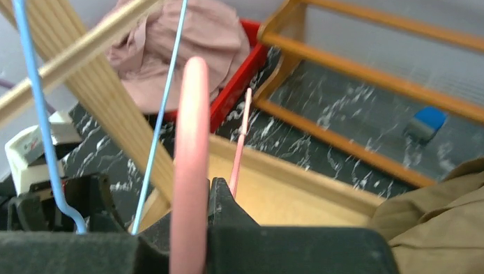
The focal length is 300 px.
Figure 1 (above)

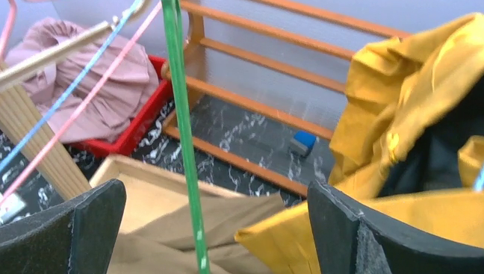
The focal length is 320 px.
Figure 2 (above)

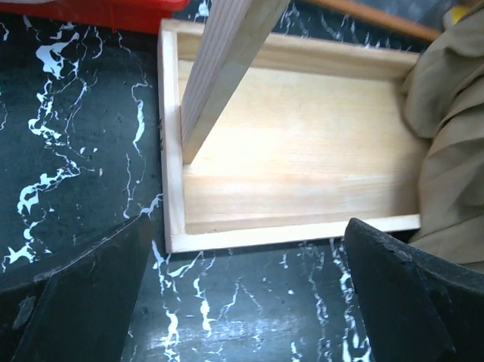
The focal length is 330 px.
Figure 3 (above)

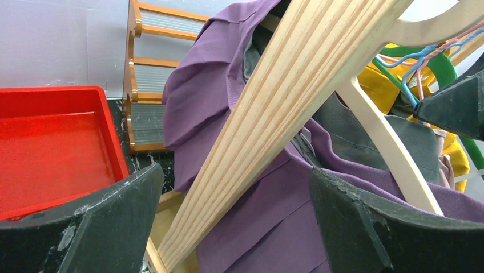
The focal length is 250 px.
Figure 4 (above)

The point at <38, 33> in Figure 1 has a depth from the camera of nine inches.
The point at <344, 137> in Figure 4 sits ten inches from the camera.
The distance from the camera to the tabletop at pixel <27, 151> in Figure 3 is thirteen inches.
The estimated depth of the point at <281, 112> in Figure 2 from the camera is twenty-three inches.
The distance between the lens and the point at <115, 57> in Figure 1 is twenty-three inches.
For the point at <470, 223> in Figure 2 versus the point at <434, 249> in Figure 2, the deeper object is the point at <470, 223> in Figure 2.
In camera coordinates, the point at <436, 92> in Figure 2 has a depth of nine inches.
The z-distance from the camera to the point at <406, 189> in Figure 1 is twenty inches.
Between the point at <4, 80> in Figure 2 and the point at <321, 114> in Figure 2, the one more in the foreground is the point at <4, 80> in Figure 2.
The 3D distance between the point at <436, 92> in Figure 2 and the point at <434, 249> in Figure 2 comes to seven inches.
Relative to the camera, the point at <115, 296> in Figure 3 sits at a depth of four inches.
